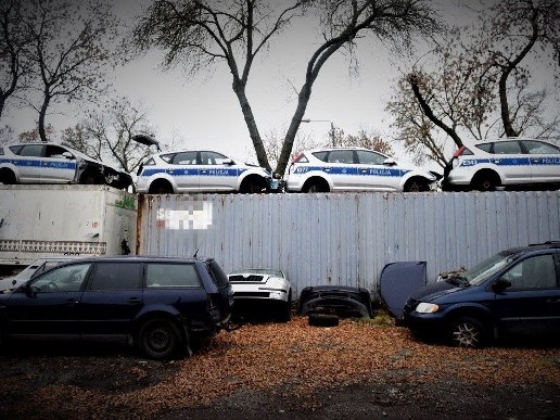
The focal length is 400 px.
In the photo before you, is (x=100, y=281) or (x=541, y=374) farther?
(x=100, y=281)

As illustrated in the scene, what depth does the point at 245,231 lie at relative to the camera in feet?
36.3

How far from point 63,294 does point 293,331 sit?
162 inches

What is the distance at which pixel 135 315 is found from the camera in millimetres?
6093

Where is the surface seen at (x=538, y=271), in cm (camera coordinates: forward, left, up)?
(661, -435, -104)

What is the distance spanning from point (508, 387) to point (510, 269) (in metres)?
2.56

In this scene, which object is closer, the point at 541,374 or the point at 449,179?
the point at 541,374

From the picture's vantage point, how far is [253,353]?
642cm

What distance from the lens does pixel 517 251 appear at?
23.2 feet

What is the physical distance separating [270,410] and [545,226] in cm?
916

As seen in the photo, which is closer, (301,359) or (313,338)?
(301,359)

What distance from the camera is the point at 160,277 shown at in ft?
20.7

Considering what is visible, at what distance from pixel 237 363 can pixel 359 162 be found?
703 cm

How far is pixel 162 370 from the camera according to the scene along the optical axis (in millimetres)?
5566

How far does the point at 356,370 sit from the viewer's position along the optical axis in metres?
5.47

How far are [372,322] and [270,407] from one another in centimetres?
494

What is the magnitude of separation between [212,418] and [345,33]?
19038 mm

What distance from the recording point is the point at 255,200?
11.1 metres

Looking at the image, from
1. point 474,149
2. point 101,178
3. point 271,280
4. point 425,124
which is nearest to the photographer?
point 271,280

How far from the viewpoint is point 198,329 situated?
19.9 feet

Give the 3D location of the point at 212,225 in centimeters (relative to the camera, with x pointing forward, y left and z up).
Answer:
(1121, 186, -42)

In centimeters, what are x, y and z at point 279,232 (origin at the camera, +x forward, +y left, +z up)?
(1091, 1, -62)

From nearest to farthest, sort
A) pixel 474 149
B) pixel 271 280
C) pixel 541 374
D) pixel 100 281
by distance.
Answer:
pixel 541 374, pixel 100 281, pixel 271 280, pixel 474 149
